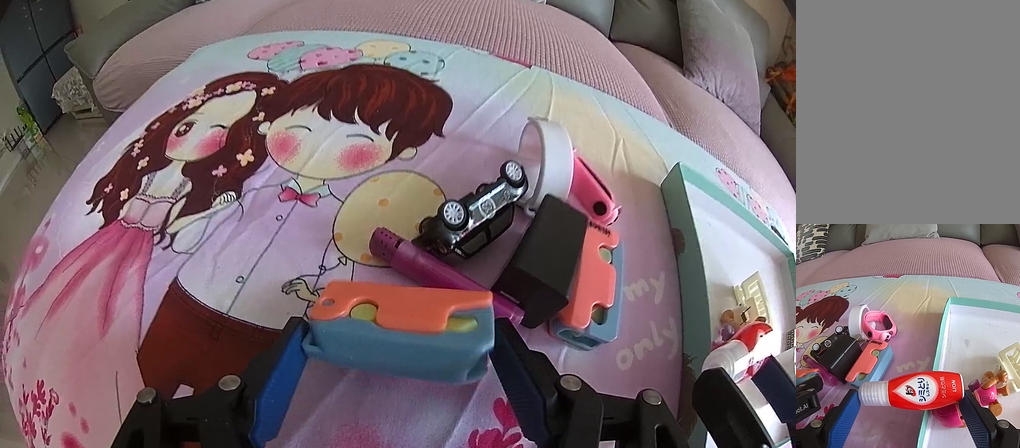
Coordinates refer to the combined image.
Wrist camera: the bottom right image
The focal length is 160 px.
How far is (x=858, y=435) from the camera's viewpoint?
0.142m

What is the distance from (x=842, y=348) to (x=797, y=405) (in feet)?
0.320

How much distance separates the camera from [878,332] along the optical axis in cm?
20.7

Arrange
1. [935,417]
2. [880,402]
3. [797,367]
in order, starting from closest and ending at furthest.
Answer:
[880,402] < [935,417] < [797,367]

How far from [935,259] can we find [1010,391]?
0.445 m

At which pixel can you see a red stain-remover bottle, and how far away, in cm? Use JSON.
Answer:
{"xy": [915, 392], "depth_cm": 10.1}

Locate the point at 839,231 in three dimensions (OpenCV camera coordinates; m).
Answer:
(-0.463, -0.733, 0.867)

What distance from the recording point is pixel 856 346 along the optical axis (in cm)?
19.7

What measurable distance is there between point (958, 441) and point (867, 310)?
0.714ft

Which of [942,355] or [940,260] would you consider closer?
[942,355]

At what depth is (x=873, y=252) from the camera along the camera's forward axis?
59.4cm

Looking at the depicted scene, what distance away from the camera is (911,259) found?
47.4cm

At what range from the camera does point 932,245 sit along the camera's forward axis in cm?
56.9

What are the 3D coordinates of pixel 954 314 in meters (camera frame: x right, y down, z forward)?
(0.073, -0.036, 0.247)

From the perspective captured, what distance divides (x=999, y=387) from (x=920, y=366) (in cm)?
9.8

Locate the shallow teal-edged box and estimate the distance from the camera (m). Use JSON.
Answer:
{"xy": [940, 352], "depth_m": 0.177}

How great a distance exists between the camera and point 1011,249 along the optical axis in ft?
1.851

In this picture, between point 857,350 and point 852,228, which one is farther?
point 852,228

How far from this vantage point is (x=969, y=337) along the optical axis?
21.2 centimetres
